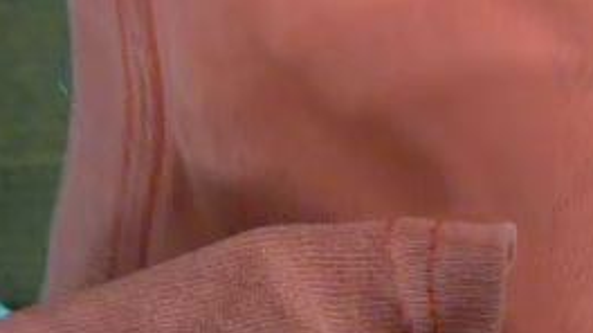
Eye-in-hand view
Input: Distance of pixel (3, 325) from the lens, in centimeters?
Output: Pixel (3, 325) sits about 12.9 cm away.
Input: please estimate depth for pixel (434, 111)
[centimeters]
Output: That's 11.4 cm.
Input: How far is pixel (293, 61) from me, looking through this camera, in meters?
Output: About 0.123 m from the camera.
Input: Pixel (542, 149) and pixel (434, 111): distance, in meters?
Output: It comes to 0.018 m.
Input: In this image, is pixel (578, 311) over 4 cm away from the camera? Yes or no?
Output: Yes
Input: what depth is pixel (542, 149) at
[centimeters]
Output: About 10.7 cm.
